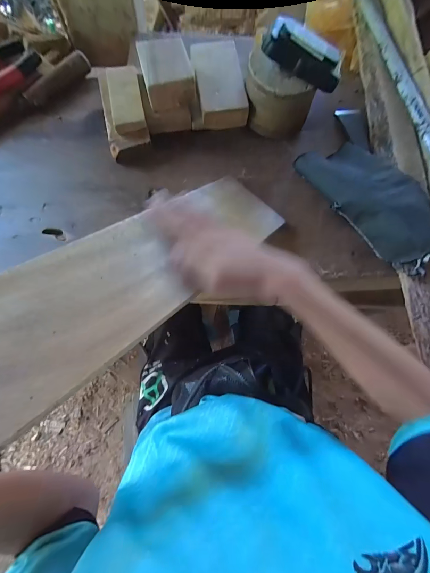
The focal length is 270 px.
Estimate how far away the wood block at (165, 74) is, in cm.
37.0
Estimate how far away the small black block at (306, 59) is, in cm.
34.8
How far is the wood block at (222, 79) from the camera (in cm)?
40.6
